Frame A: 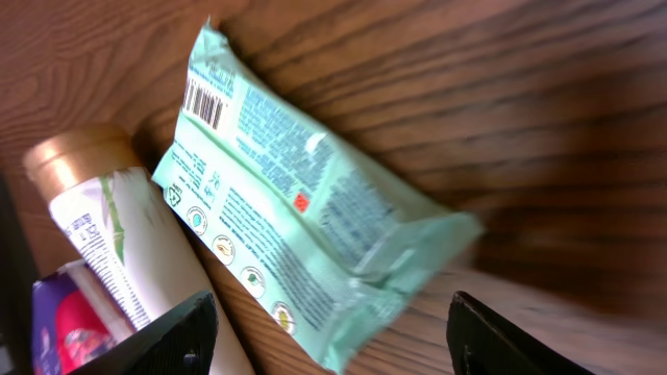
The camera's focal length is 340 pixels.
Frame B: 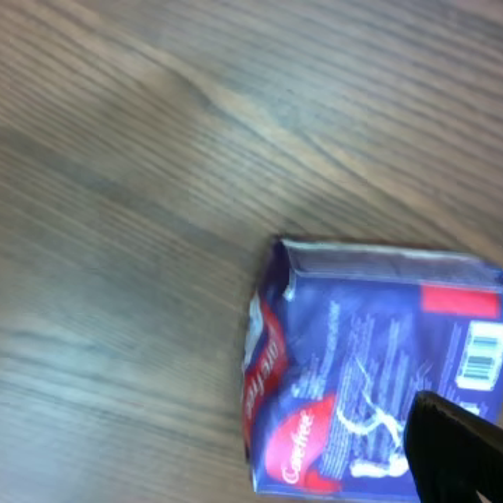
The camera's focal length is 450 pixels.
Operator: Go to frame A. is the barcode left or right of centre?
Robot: left
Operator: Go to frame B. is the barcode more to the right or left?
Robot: right
